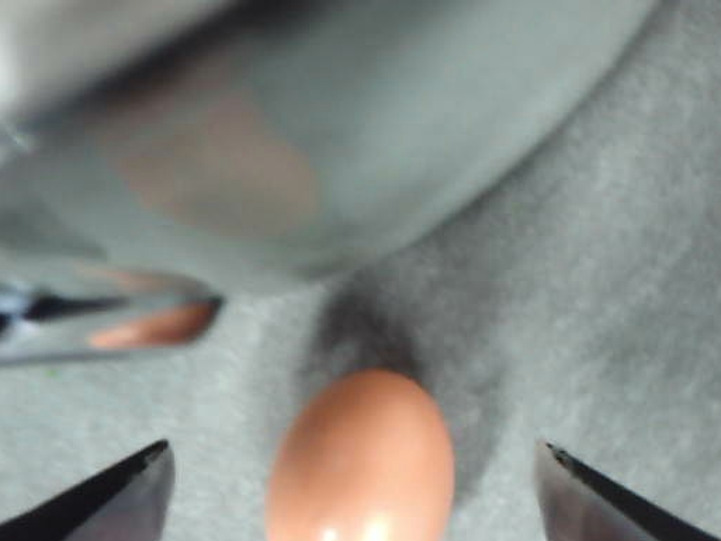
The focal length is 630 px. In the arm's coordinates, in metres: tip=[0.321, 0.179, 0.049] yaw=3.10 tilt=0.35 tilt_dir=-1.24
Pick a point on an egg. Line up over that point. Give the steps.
Egg: pixel (361, 492)
Spot straight below the gripper: (365, 456)
Offset right in the image ~ -0.001 m
Offset up in the image ~ -0.007 m
Image right, in the arm's axes = (cos(yaw), sin(yaw)) = (cos(3.10), sin(3.10)) = (-0.999, 0.042)
Image up, in the arm's axes = (-sin(yaw), cos(yaw)) = (-0.042, -0.999)
Move = offset right * image right + offset up * image up = -0.001 * (-0.999, 0.042) + (-0.007) * (-0.042, -0.999) = (0.001, 0.007) m
Target = tip + move = (0.321, 0.179) + (0.001, 0.007) = (0.322, 0.186) m
Length of the move = sqrt(0.001**2 + 0.007**2) = 0.007 m
Lined up already (within 0.02 m)? 0.007 < 0.02, so yes
